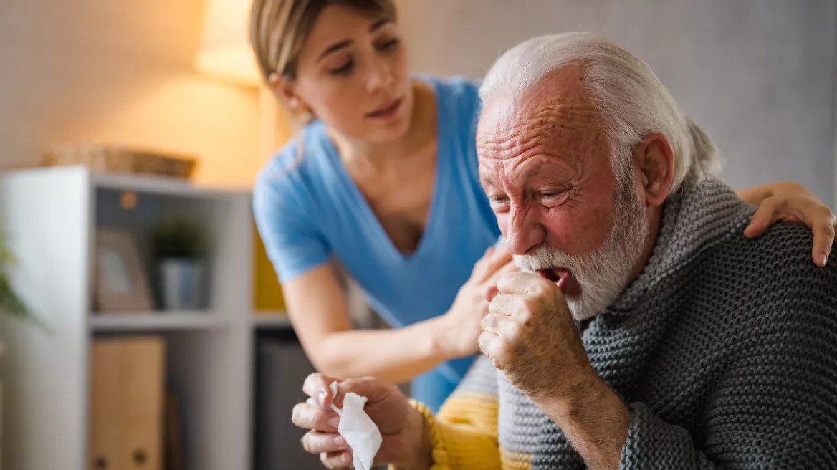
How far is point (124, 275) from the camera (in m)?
2.566
